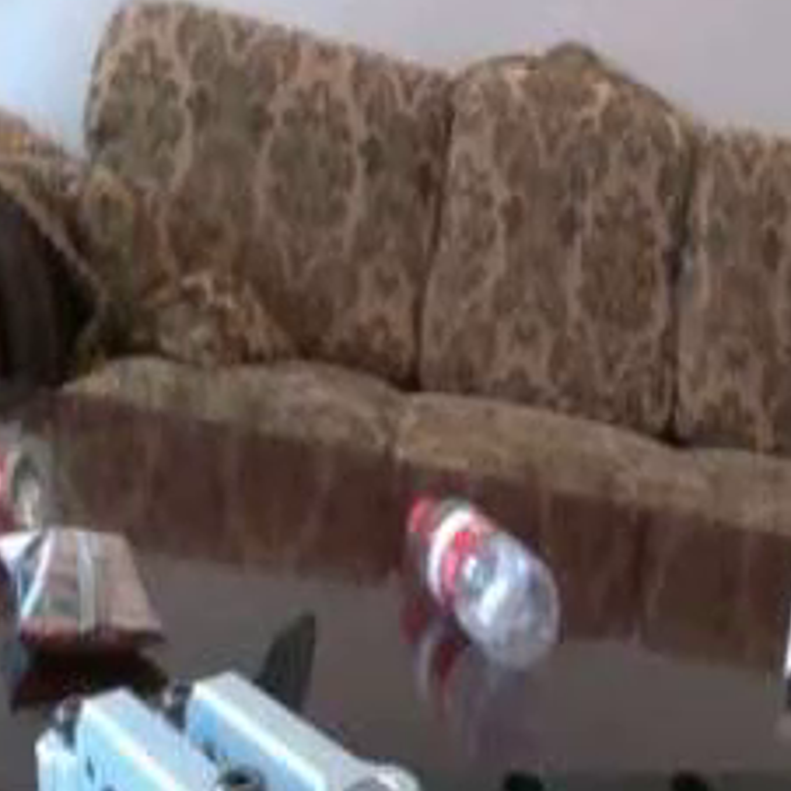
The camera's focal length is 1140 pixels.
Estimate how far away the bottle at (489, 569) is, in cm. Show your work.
Physical size ≈ 7.3 cm
Edge pixels: (448, 611), (515, 544)
Size in the image = √((515 - 448)² + (611 - 544)²) = 95 px
Depth = focal length × physical size / size in the image = 1140 × 7.3 / 95 = 87.6 cm
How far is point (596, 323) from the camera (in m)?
2.37
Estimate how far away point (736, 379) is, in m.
2.35
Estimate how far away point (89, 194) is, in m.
1.91
